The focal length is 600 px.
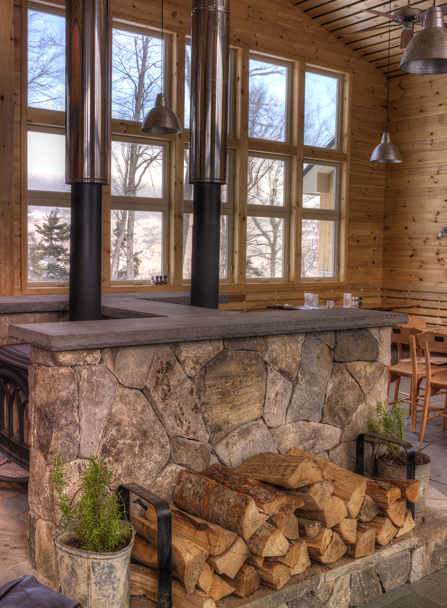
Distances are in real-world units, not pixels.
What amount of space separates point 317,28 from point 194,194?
5.98m

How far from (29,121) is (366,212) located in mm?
5464

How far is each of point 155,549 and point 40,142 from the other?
526 centimetres

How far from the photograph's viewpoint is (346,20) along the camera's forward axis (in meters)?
8.41

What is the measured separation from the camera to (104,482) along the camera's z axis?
223 cm

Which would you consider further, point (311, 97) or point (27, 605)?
point (311, 97)

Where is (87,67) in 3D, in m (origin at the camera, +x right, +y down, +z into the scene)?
(-0.70, -1.21, 3.08)

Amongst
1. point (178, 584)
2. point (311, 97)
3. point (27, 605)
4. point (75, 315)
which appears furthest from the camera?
point (311, 97)

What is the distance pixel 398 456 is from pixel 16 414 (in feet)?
6.57

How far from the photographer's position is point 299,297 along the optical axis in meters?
8.77

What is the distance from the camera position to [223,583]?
7.27 ft

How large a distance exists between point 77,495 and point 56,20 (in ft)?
18.9

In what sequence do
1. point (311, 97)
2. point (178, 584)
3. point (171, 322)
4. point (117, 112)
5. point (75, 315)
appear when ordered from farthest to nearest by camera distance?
point (311, 97) → point (117, 112) → point (75, 315) → point (171, 322) → point (178, 584)

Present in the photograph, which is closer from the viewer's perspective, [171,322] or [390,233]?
[171,322]

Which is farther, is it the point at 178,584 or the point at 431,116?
the point at 431,116

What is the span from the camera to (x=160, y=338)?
244 centimetres

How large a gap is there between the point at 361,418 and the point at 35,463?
176 centimetres

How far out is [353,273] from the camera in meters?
9.50

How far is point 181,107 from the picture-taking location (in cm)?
740

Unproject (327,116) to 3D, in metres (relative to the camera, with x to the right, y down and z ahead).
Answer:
(1.57, -2.83, 9.03)

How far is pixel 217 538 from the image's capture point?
2.23 meters

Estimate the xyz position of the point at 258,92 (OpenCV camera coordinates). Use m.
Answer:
(0.48, -2.89, 8.19)

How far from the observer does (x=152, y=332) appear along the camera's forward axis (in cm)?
241
